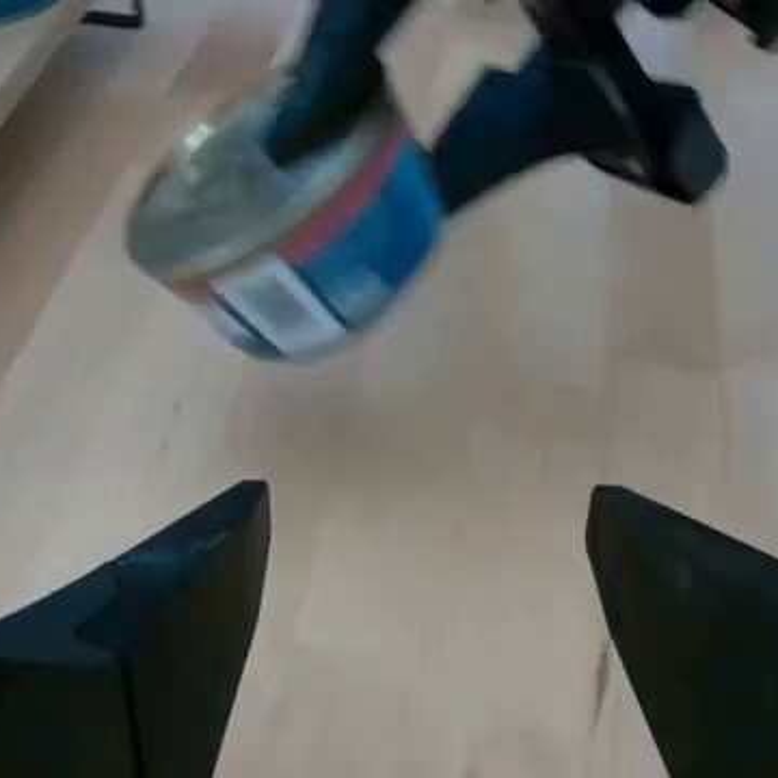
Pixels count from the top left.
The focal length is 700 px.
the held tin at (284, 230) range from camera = 16.3 cm
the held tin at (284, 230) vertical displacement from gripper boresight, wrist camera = Up: 3.6 cm
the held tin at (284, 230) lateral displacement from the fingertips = Left: 2.6 cm
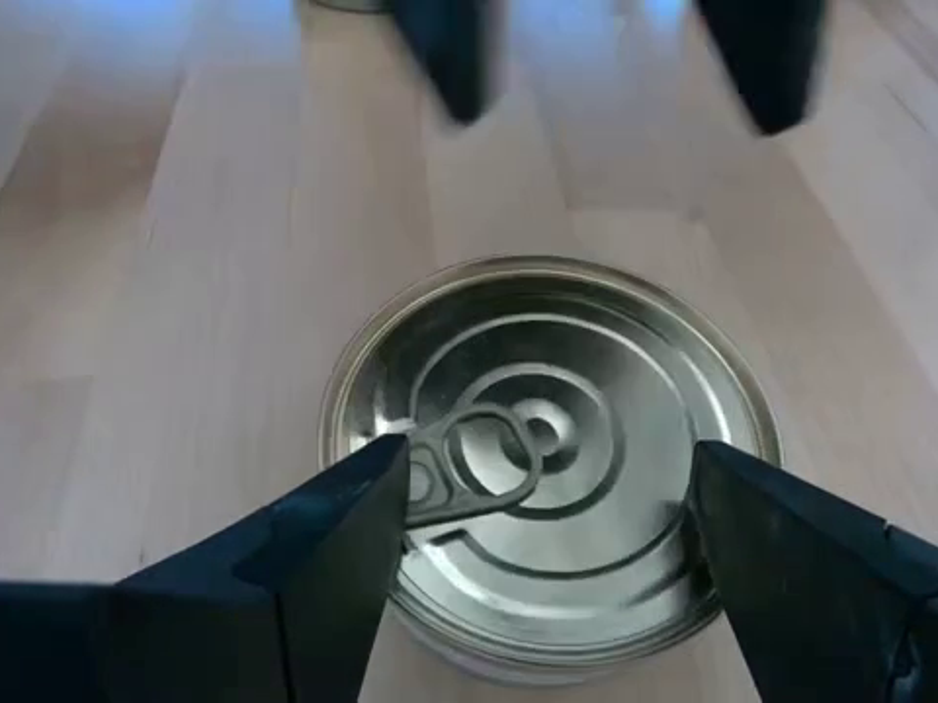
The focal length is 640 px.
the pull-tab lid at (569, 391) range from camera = 12.4 cm
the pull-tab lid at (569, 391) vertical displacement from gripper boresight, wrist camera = Up: 0.7 cm
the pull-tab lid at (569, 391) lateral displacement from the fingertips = Right: 0.5 cm
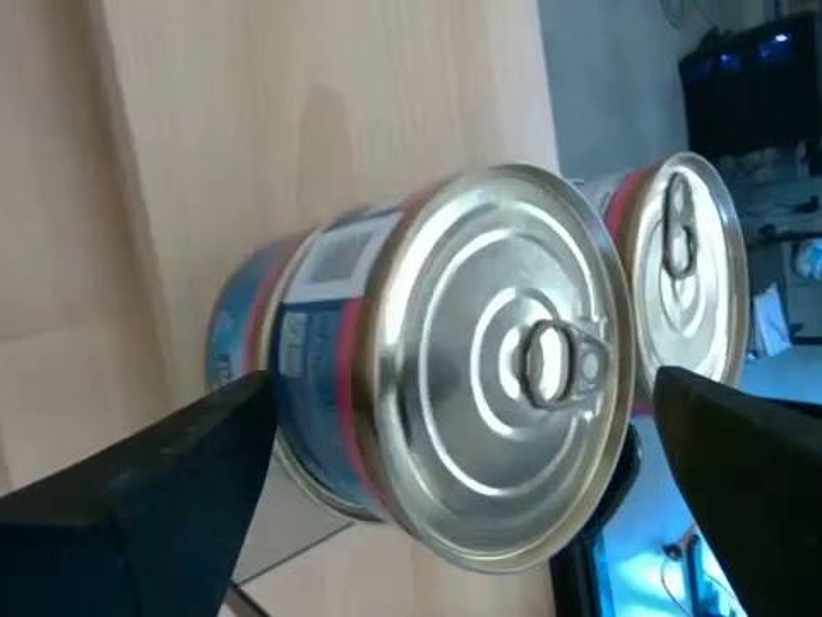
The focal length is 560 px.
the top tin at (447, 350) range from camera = 10.7 cm
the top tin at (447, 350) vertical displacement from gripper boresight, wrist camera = Up: 1.1 cm
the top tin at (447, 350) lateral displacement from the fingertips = Left: 0.2 cm
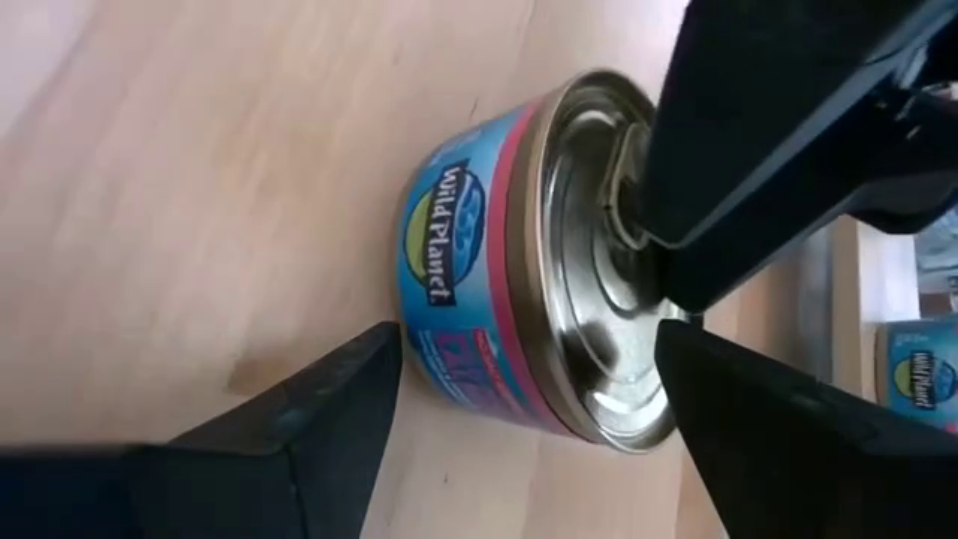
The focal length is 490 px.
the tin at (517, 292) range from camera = 9.1 cm
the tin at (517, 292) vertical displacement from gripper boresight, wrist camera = Up: 1.9 cm
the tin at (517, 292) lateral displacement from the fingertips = Left: 0.3 cm
